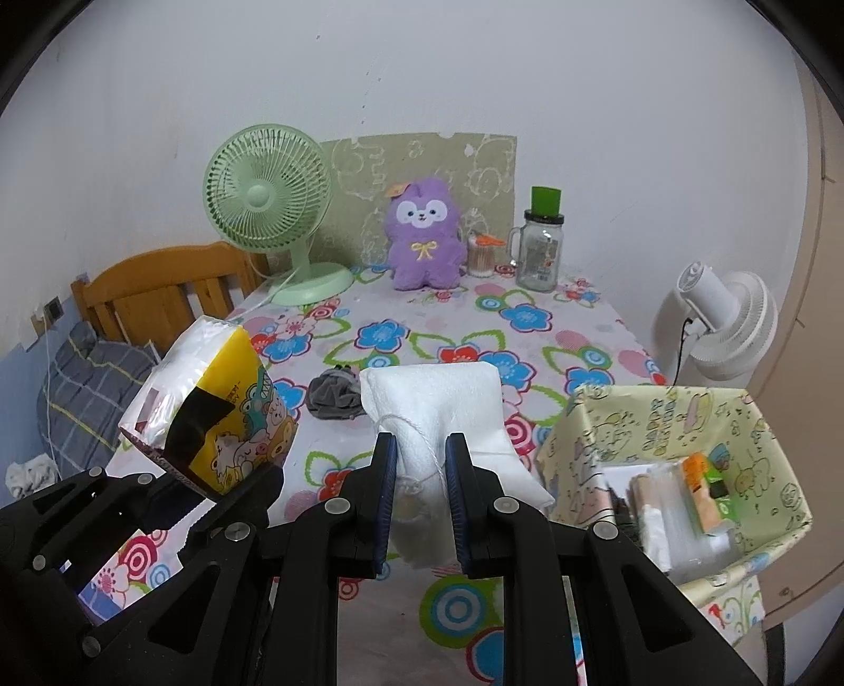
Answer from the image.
Question: Identify the one closer to the camera: the paper-lined box or the wooden bed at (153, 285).
Answer: the paper-lined box

Question: For the purple plush toy, is its width over 8 centimetres? Answer yes or no.
Answer: yes

Question: Determine whether the crumpled grey cloth or the white soft pouch is closer to the camera.
Answer: the white soft pouch

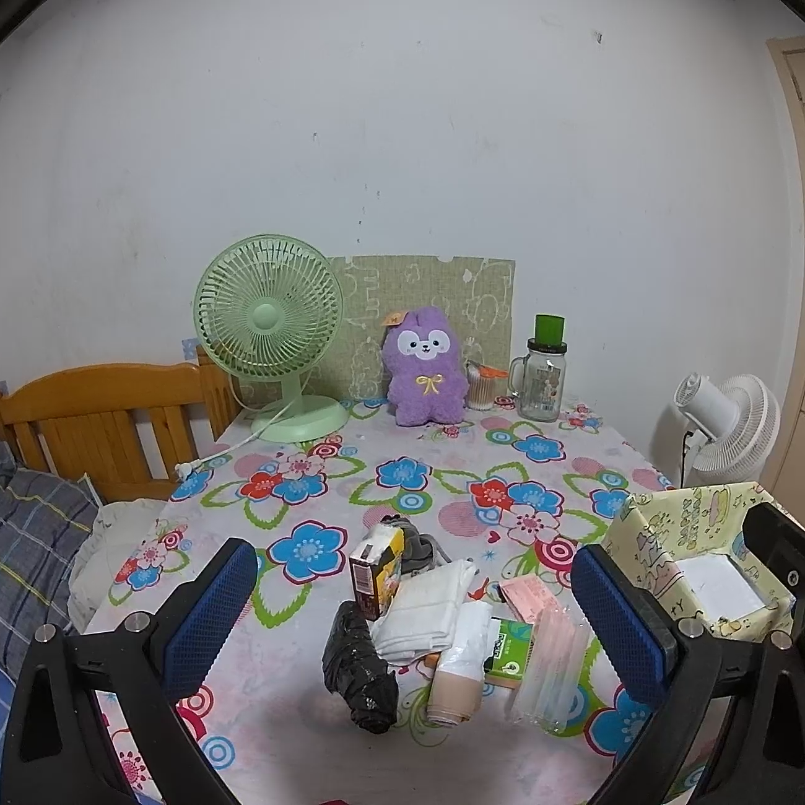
Question: Identify the one closer to the camera: the brown-yellow carton or the green fan.
Answer: the brown-yellow carton

Question: For the purple plush, is its width over 6 centimetres? Answer yes or no.
Answer: yes

Question: Determine whether the cotton swab jar or the pink card is closer to the camera.
Answer: the pink card

